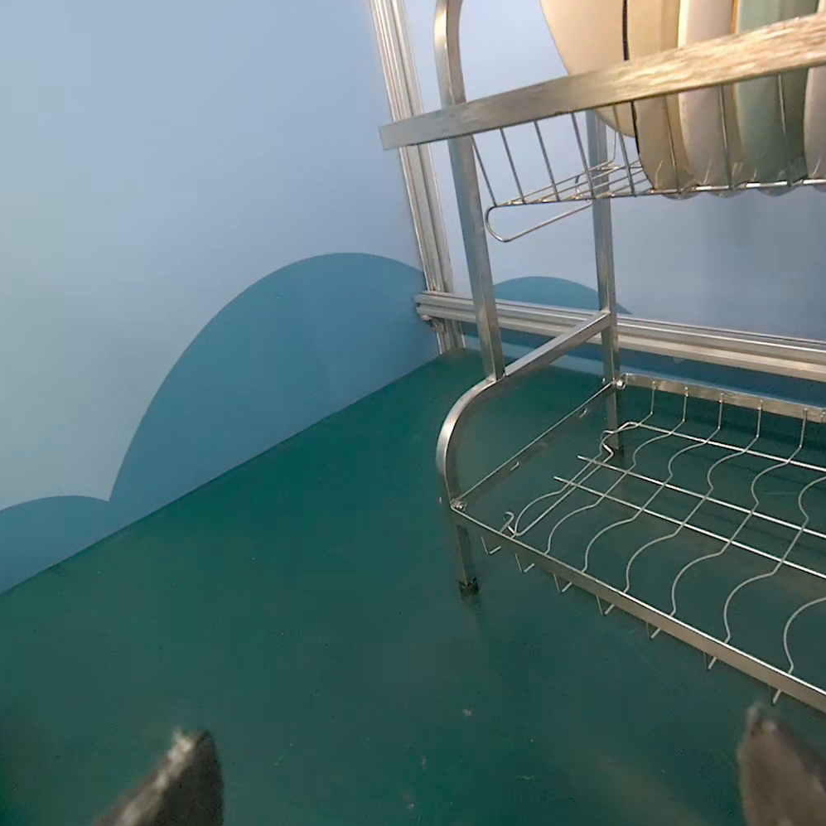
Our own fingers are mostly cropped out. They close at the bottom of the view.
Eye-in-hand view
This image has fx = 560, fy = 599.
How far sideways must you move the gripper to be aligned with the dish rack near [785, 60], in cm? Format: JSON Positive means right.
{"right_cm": 9.7}
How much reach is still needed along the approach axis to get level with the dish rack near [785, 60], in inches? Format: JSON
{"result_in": 5.5}
